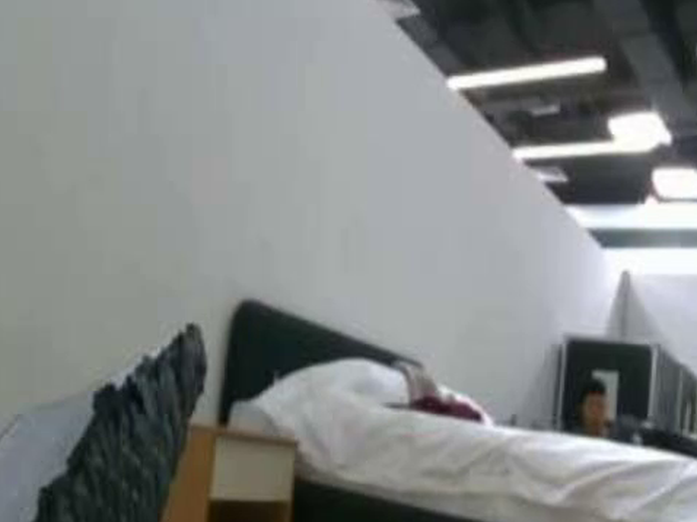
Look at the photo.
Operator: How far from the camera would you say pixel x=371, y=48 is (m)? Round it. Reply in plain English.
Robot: Seen from the camera, pixel x=371, y=48 lies at a depth of 3.33 meters.
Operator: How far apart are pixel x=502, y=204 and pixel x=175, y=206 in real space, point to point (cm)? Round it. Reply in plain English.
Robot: The segment joining pixel x=502, y=204 and pixel x=175, y=206 has a length of 225 centimeters.
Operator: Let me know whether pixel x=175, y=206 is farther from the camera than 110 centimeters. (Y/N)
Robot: Y
